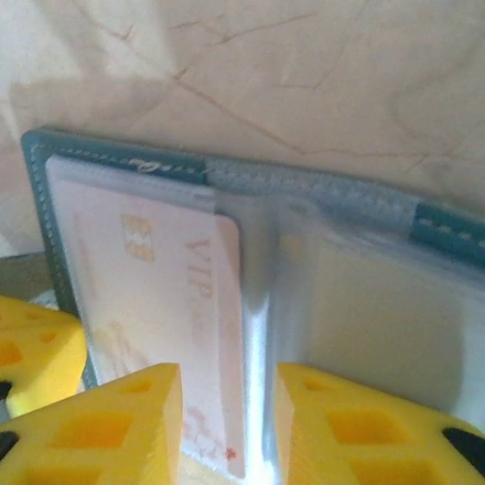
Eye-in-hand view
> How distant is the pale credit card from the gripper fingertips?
approximately 3.2 cm
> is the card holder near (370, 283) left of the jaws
no
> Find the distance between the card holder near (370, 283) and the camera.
approximately 7.7 cm
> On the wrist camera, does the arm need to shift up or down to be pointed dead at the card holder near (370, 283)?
up
